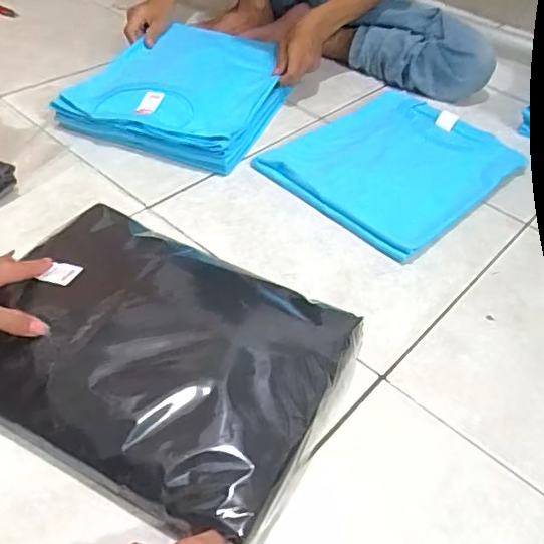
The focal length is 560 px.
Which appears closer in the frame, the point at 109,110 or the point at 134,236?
the point at 134,236

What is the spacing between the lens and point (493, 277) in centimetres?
71.0

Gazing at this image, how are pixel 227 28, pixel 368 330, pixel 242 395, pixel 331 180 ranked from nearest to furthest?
1. pixel 242 395
2. pixel 368 330
3. pixel 331 180
4. pixel 227 28

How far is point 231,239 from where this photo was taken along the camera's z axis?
74.0 centimetres

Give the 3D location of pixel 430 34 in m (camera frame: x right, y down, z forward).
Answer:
(0.277, -0.415, 0.976)

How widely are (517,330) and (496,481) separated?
0.638ft

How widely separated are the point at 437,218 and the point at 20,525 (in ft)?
1.987

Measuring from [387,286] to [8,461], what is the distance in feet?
1.483

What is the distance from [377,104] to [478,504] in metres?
0.676

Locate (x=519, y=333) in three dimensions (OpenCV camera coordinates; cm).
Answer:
(28.6, 7.1, 64.5)

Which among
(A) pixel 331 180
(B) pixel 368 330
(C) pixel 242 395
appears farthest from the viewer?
(A) pixel 331 180

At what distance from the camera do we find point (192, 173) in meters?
0.828

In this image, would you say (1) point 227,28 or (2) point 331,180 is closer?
(2) point 331,180

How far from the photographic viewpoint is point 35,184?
30.81 inches

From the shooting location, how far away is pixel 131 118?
0.821 meters

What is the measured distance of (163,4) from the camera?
1018 mm

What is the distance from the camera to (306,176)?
2.675ft

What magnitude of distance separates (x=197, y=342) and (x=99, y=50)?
80.3 cm

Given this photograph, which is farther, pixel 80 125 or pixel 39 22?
pixel 39 22

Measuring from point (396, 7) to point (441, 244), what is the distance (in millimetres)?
534

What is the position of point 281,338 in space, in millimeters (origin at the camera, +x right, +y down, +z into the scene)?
(9, 66, 552)

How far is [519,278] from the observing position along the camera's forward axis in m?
0.709

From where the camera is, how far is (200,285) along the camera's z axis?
591mm
